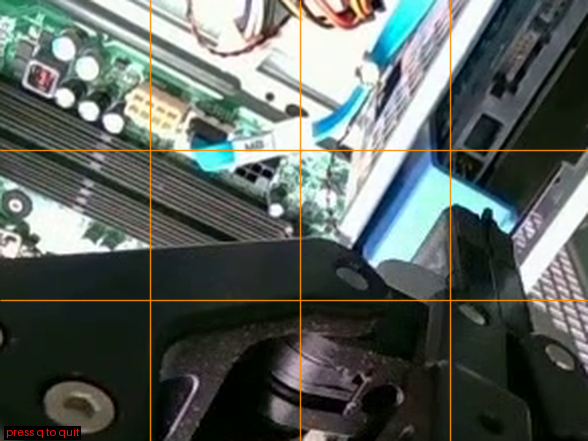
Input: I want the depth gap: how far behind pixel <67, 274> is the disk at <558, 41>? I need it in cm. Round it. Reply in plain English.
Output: Depth difference is 6 centimetres.
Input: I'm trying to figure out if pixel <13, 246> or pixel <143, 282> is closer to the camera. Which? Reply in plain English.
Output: It looks like pixel <143, 282> is nearer.
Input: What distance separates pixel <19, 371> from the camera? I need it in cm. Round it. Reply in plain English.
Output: About 7 centimetres from the camera.
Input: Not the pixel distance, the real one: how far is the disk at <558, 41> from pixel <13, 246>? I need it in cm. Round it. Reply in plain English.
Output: Estimated: 26 centimetres.
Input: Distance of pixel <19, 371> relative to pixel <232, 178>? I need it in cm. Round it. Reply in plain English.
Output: They're about 25 centimetres apart.
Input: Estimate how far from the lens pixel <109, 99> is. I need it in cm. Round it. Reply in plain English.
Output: It's 31 centimetres away.
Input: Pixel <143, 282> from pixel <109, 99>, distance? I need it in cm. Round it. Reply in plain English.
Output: My estimate is 23 centimetres.
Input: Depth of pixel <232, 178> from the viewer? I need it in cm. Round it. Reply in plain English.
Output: It's 32 centimetres away.
